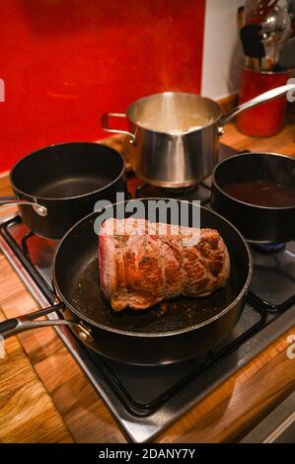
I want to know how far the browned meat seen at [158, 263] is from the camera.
80.6cm
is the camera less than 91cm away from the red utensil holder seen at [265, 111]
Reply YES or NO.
NO
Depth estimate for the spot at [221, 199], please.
90.7cm
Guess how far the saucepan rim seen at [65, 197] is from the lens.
94.9cm
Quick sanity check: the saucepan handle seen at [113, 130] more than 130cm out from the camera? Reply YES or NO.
NO
